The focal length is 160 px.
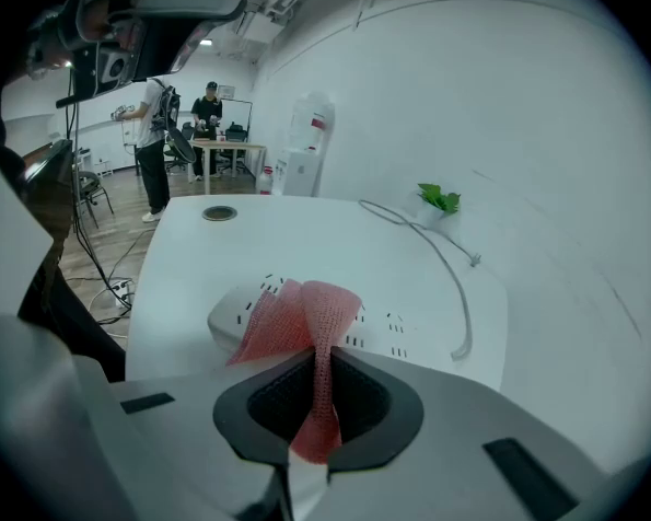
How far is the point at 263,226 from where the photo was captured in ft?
0.972

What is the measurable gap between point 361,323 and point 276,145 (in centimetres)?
253.4

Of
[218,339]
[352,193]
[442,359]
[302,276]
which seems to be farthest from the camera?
[352,193]

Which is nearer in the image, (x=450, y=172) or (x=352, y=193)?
(x=450, y=172)

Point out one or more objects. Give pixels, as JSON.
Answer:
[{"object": "pink mesh cloth", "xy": [305, 310]}]

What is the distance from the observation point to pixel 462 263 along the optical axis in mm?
447

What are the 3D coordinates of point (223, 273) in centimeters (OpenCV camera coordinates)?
(-12.5, 1.4, 18.6)

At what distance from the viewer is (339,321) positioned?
0.112m

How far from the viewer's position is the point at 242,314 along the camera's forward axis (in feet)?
0.414

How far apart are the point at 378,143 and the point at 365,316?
101.7 centimetres

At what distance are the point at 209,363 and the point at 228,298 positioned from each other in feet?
0.188

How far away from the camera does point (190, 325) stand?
0.125 metres

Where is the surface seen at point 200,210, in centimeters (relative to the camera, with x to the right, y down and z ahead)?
(-24.8, -10.1, 28.4)

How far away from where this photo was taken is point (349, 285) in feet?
0.760

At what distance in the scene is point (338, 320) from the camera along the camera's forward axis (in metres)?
0.112

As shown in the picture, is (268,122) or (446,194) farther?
(268,122)

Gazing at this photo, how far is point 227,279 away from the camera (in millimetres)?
180

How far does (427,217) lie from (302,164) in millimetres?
1026
